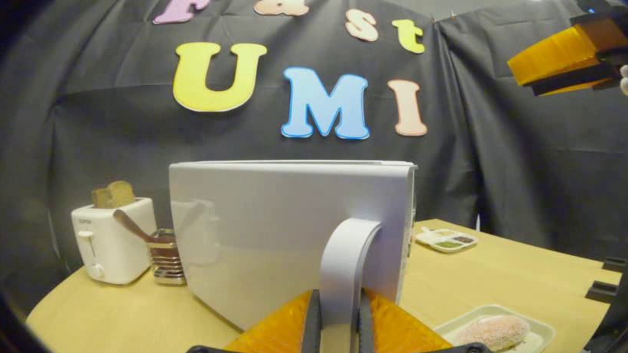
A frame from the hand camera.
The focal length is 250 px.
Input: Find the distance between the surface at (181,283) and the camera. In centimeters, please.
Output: 41.3cm.
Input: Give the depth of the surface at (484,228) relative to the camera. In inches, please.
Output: 40.5in.
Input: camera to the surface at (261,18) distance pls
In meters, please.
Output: 0.847m.
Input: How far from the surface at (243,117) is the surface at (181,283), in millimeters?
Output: 644mm.
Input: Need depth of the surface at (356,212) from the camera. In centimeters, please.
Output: 14.1cm.
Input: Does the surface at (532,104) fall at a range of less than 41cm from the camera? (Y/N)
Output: N.
